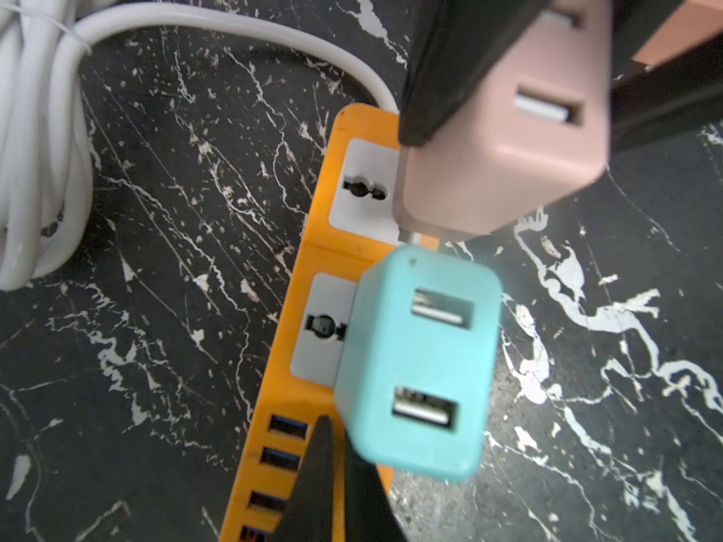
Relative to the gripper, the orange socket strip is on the left.
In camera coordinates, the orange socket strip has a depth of 3 inches.
